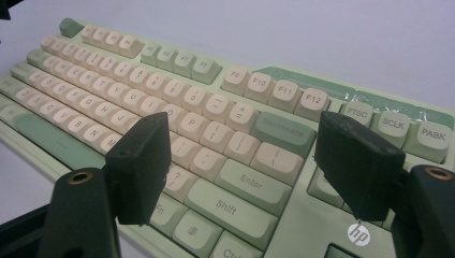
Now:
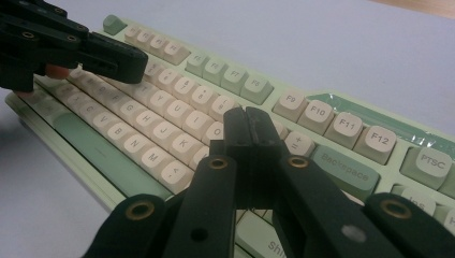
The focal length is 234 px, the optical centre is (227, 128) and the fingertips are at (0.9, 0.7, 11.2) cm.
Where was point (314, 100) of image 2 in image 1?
[256, 73]
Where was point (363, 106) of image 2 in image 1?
[302, 74]
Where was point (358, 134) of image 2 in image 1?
[297, 99]
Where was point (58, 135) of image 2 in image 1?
[19, 135]
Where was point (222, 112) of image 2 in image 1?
[174, 94]
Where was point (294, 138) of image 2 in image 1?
[238, 108]
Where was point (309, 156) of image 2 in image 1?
[253, 123]
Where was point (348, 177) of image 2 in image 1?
[286, 136]
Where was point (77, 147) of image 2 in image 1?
[39, 143]
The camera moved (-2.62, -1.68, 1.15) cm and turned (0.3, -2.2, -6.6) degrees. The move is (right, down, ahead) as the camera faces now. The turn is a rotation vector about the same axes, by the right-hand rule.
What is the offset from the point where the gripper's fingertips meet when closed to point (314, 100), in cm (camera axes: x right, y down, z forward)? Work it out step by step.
Same point in image 1: (256, 73)
Lens distortion: small
Without the rotation = (256, 73) rotated by (-0.3, 2.2, 6.6) degrees = (271, 78)
Parallax in x = 271 - 314 = -43 px
Pixels from centre = 271 - 227 = 44 px
Depth = (focal length * move right - pixels from centre * move ahead) / parallax = (234 * (-2.62) - 44 * 1.15) / (-43) = (-613.08 - 50.6) / (-43) = -663.68 / (-43) = 15.4 cm
Right of the camera = (x - centre x) * depth / focal length = (314 - 227) * 15.4 / 234 = 5.7 cm
Down from the camera = (y - centre y) * depth / focal length = (100 - 128) * 15.4 / 234 = -1.8 cm
Offset = (right, down, depth) - fingertips = (5.7, -1.8, 15.4) - (0.9, 0.7, 11.2) = (4.8, -2.5, 4.2) cm
If I closed now, would that point be between the fingertips? no
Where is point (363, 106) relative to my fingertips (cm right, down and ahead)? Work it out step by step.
Same point in image 1: (302, 74)
Lens distortion: small
Without the rotation = (302, 74) rotated by (-0.3, 2.2, 6.6) degrees = (318, 84)
Parallax in x = 318 - 363 = -45 px
Pixels from centre = 318 - 227 = 91 px
Depth = (focal length * move right - pixels from centre * move ahead) / parallax = (234 * (-2.62) - 91 * 1.15) / (-45) = (-613.08 - 104.65) / (-45) = -717.73 / (-45) = 15.9 cm
Right of the camera = (x - centre x) * depth / focal length = (363 - 227) * 15.9 / 234 = 9.2 cm
Down from the camera = (y - centre y) * depth / focal length = (106 - 128) * 15.9 / 234 = -1.5 cm
Offset = (right, down, depth) - fingertips = (9.2, -1.5, 15.9) - (0.9, 0.7, 11.2) = (8.3, -2.2, 4.7) cm
If I closed now, would that point be between the fingertips? no
